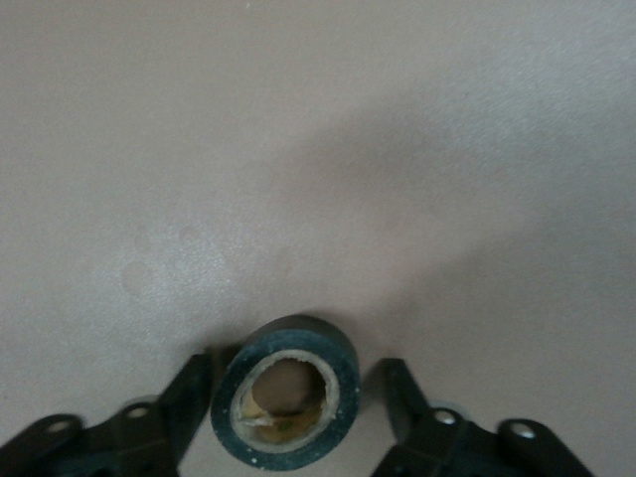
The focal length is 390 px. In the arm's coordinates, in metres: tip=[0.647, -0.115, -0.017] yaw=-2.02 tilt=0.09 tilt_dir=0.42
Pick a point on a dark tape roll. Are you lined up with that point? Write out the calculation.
Dark tape roll: pixel (288, 403)
Spot straight below the gripper: (296, 388)
Offset right in the picture ≈ -0.001 m
Offset up in the picture ≈ 0.002 m
Picture right, in the arm's axes = (cos(yaw), sin(yaw)) = (cos(-2.02), sin(-2.02)) = (-0.434, -0.901)
Picture up, in the arm's axes = (-sin(yaw), cos(yaw)) = (0.901, -0.434)
Move = offset right · picture right + offset up · picture up = -0.001 · (-0.434, -0.901) + 0.002 · (0.901, -0.434) = (0.002, 0.000) m
Target = tip + move = (0.647, -0.115) + (0.002, 0.000) = (0.649, -0.115) m
Distance to move = √(0.002² + 0.000²) = 0.002 m
Lined up (within 0.02 m)? 0.002 < 0.02, so yes
